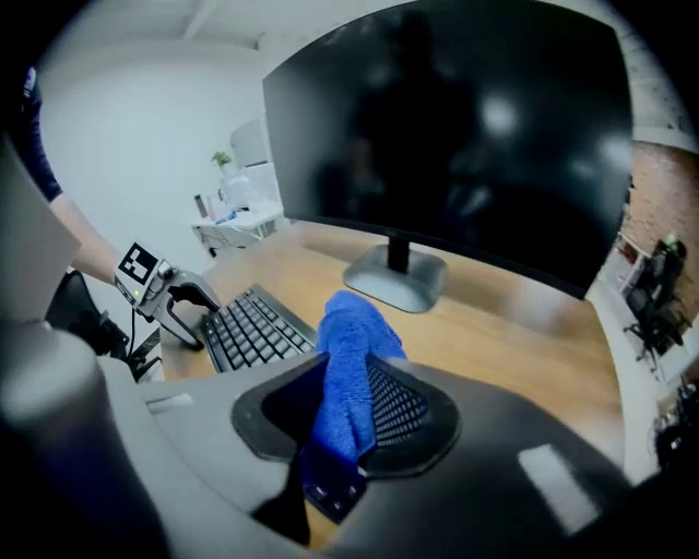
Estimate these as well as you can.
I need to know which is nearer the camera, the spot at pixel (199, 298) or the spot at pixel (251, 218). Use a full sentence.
Between the spot at pixel (251, 218) and the spot at pixel (199, 298), the nearer to the camera turns out to be the spot at pixel (199, 298).
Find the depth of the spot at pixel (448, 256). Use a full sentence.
The spot at pixel (448, 256) lies at roughly 36.6 cm from the camera.
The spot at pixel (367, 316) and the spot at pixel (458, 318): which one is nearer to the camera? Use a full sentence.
Checking the spot at pixel (367, 316) against the spot at pixel (458, 318), the one with less depth is the spot at pixel (367, 316).
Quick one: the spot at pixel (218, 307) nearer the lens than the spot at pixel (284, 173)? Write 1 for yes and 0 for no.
1
